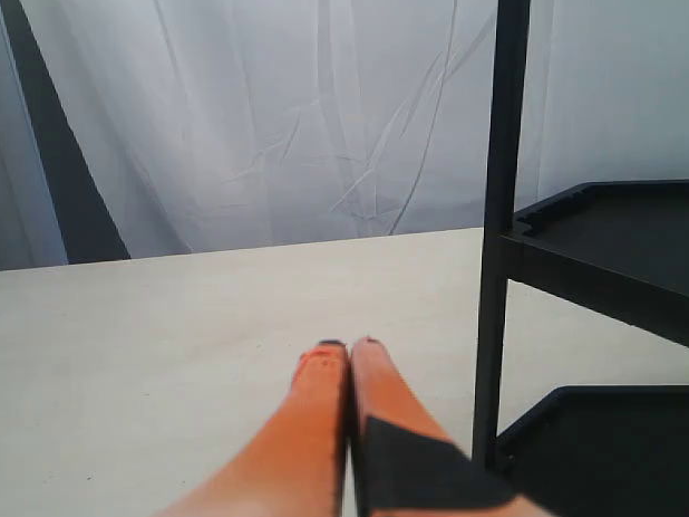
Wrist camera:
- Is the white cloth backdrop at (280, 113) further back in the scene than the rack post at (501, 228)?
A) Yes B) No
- A)
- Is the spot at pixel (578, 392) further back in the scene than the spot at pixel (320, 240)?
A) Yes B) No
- B)
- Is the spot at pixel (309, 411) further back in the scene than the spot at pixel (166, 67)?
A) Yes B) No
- B)
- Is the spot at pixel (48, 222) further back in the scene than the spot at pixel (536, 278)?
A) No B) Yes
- B)
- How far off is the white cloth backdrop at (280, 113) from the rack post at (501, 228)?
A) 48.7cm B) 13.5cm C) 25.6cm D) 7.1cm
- A)
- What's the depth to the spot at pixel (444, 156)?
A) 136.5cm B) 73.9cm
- B)
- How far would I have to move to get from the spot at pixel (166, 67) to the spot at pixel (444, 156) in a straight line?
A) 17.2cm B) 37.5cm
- B)
